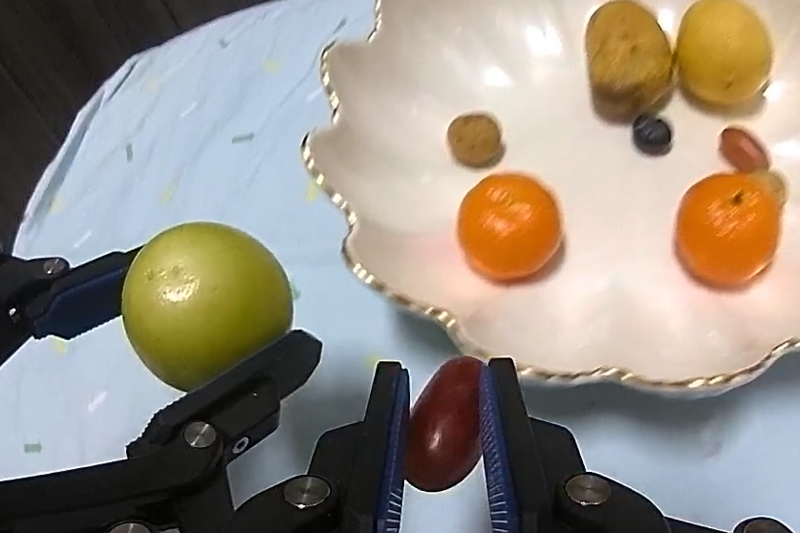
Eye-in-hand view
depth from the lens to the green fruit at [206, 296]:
134mm
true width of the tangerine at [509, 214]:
43mm
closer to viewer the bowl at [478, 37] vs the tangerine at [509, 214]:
the tangerine
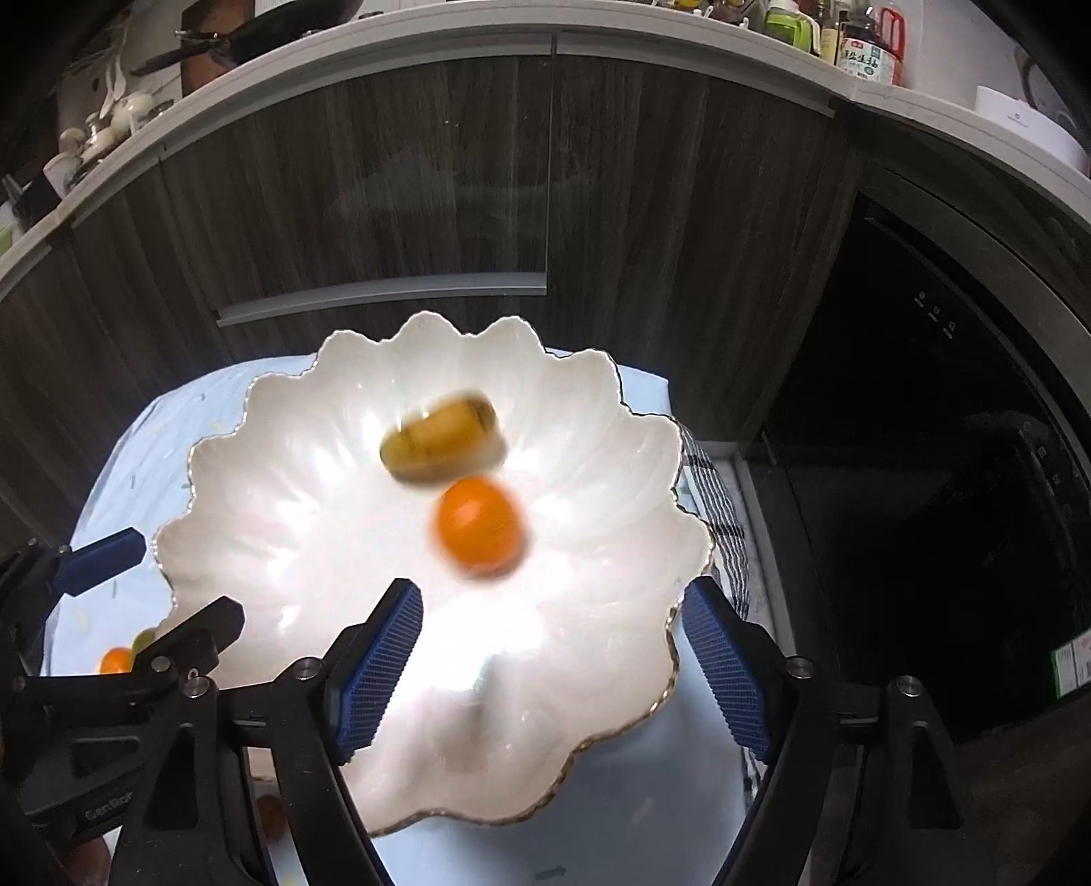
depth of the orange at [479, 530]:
186mm
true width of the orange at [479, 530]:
50mm
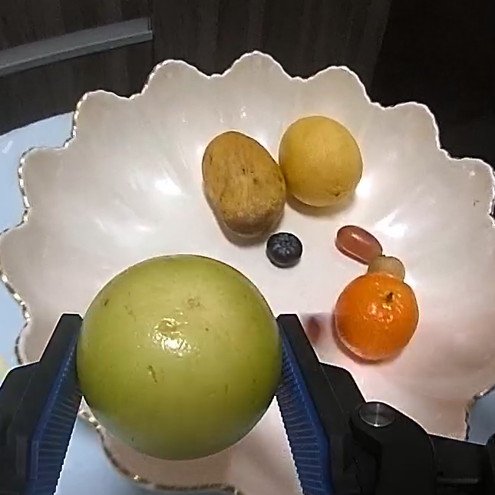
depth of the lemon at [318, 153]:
276mm
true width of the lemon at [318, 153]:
51mm
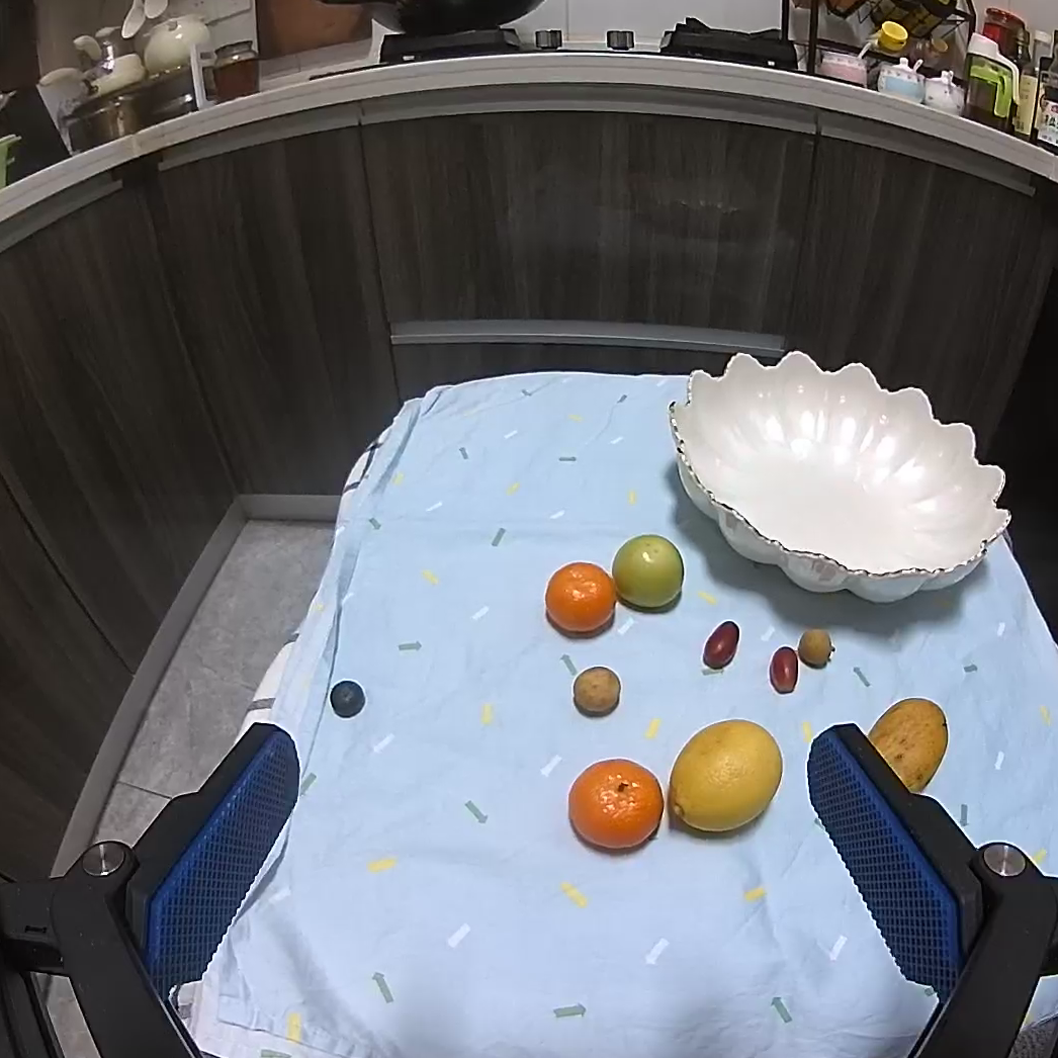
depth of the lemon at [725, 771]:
275mm
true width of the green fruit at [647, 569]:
46mm
